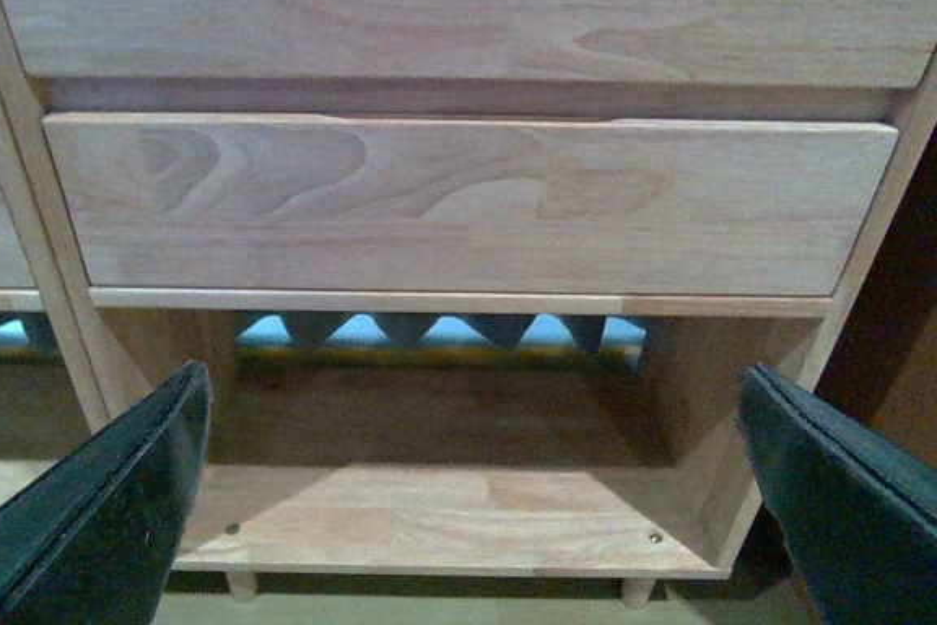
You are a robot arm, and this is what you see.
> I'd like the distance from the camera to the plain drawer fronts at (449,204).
44 cm
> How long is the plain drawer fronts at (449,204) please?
55 cm
